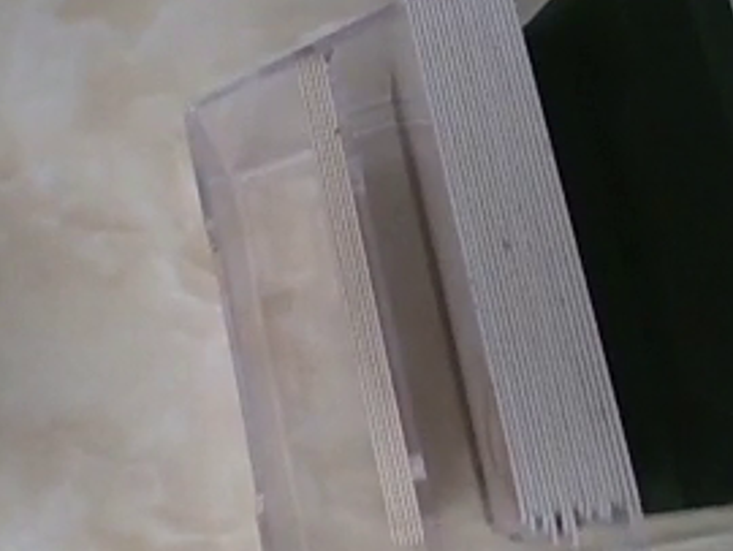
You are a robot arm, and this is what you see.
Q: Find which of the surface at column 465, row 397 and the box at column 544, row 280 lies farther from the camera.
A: The surface at column 465, row 397.
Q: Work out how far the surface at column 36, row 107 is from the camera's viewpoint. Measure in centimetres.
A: About 27.9 centimetres.
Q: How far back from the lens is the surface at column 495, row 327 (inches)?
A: About 6.1 inches.
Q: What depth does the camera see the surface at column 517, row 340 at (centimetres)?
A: About 15.3 centimetres.
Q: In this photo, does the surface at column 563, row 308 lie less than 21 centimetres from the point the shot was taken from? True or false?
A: True.
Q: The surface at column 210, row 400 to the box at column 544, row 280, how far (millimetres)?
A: About 116 millimetres.
